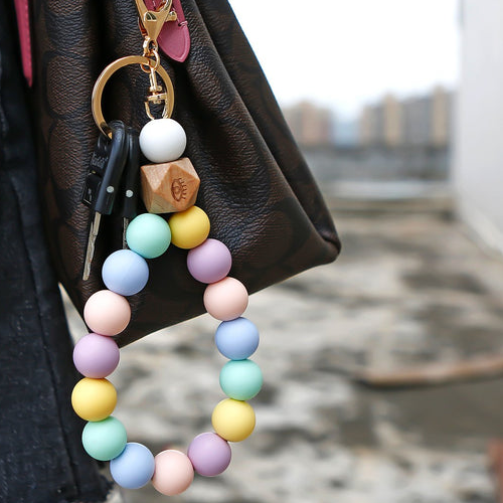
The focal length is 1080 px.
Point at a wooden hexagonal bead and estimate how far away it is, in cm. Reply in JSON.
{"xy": [169, 186], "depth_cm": 40.3}
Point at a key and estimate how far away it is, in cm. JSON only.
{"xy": [106, 187], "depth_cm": 40.1}
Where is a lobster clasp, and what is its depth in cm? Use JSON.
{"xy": [144, 12], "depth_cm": 40.1}
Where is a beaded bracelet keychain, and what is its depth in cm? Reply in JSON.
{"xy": [132, 281], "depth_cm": 40.5}
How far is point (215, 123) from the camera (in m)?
0.420
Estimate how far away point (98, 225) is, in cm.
41.4
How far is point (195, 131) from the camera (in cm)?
42.6
